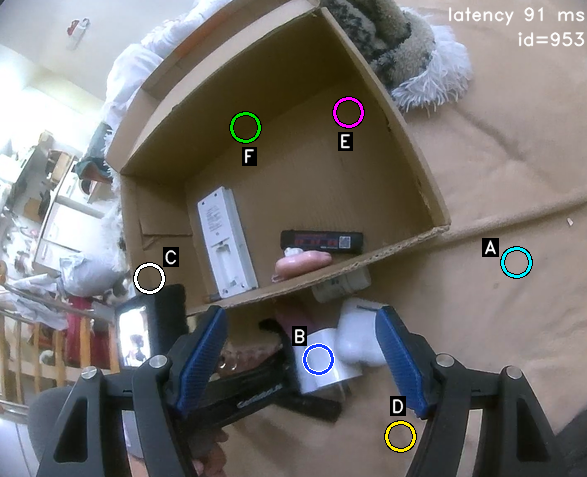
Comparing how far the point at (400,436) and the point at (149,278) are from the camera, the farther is the point at (149,278).
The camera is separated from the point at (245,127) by 26.7 cm.
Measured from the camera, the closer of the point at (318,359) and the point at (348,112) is the point at (318,359).
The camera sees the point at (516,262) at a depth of 13.5 cm.
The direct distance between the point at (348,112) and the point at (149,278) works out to 27.3 cm.
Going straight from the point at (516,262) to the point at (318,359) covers 16.7 cm.
